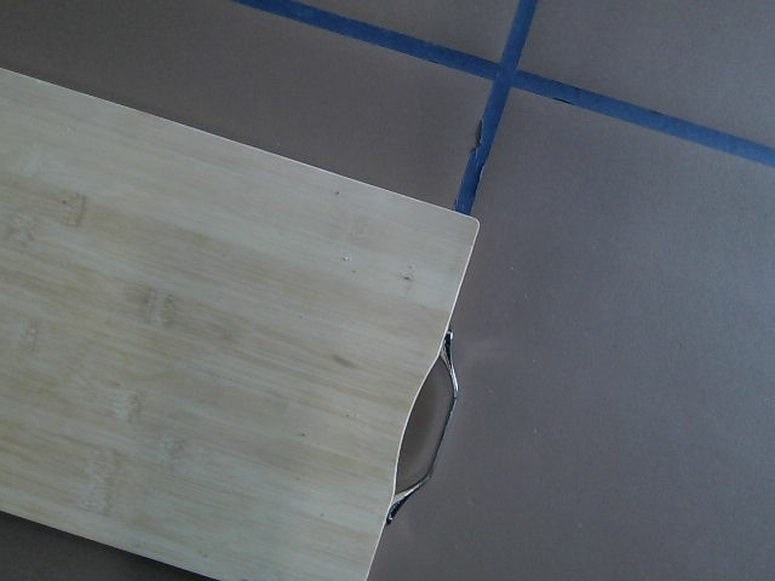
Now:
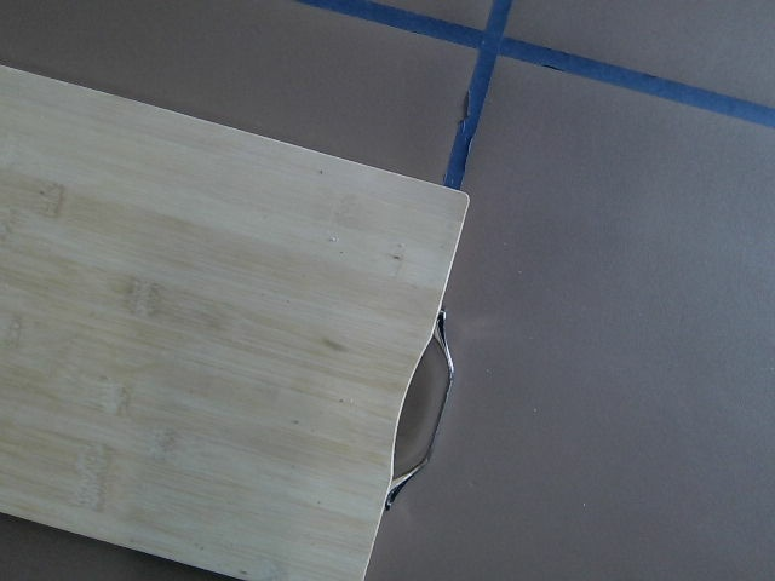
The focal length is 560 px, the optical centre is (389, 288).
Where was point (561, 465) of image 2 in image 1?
[559, 486]
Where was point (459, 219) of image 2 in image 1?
[469, 244]
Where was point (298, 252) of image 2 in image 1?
[311, 269]
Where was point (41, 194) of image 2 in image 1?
[64, 203]
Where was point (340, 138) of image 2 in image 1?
[357, 161]
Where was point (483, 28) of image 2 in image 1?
[498, 60]
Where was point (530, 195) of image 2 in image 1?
[538, 223]
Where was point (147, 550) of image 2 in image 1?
[151, 555]
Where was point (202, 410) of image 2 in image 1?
[212, 420]
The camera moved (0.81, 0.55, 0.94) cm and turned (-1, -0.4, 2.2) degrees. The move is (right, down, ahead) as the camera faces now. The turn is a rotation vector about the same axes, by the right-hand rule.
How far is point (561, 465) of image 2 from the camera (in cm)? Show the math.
Match in image 1: (559, 486)
Lens distortion: small
Corrected for the turn = (559, 486) rotated by (1, 0.4, -2.2) degrees = (570, 469)
Shift in x = 570 - 561 = 9 px, too small to triangulate
Estimated depth ≈ 32.2 cm
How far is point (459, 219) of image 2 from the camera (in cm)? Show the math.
Match in image 1: (469, 244)
Lens distortion: small
Corrected for the turn = (469, 244) rotated by (1, 0.4, -2.2) degrees = (471, 231)
Shift in x = 471 - 459 = 12 px
Pixels from centre = 471 - 389 = 82 px
Depth = (focal length * move right - pixels from centre * move ahead) / shift = (560 * 0.81 - 82 * 0.94) / 12 = (453.6 - 77.08) / 12 = 376.52 / 12 = 31.4 cm
